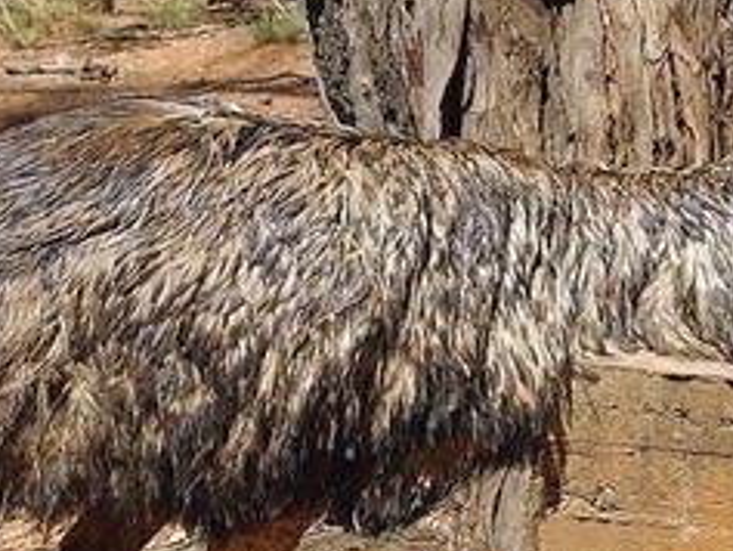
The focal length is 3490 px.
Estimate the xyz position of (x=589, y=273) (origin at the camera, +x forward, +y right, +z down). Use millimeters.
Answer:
(4763, 303, -2)

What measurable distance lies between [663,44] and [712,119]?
142mm

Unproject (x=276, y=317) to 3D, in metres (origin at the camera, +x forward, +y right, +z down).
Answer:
(4.63, -0.12, 0.06)

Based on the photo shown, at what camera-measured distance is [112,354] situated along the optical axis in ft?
15.2

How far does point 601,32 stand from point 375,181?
541 millimetres

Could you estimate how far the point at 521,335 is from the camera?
4.73 m

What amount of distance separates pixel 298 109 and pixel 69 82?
1312mm

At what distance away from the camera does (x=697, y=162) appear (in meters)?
5.16

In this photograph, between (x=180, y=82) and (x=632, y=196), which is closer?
(x=632, y=196)

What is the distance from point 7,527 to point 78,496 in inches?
62.2

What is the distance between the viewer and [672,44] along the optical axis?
5.12 m

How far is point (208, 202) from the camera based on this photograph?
473cm

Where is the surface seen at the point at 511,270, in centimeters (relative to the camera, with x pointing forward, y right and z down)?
(473, 20, -1)

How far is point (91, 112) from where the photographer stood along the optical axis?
16.5ft

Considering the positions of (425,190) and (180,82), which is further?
(180,82)

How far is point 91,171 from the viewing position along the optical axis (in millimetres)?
4819

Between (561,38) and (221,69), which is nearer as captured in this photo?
(561,38)

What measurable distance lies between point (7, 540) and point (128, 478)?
1.54 meters

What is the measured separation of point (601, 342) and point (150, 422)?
624 millimetres

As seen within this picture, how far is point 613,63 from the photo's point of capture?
16.8 feet

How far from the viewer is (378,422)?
15.3ft
